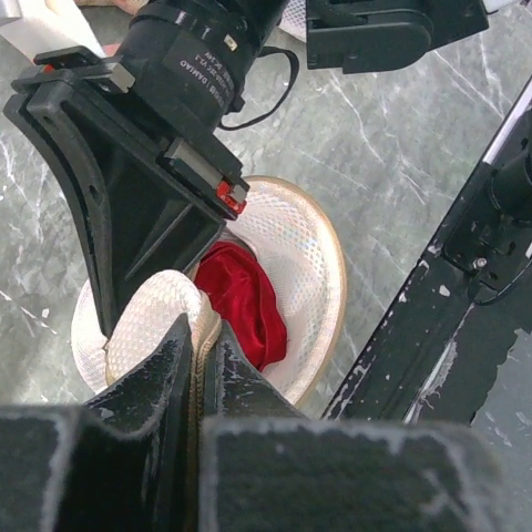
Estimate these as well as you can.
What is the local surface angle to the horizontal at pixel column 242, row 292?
5 deg
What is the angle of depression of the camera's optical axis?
74 deg
